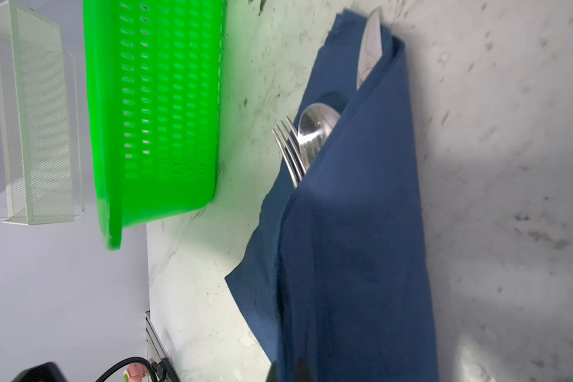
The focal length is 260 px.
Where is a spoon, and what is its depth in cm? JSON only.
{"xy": [317, 121], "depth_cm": 12.6}
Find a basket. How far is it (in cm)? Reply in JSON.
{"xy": [152, 39], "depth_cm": 19.5}
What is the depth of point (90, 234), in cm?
59.9
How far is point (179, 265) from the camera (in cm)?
40.5
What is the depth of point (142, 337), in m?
0.710
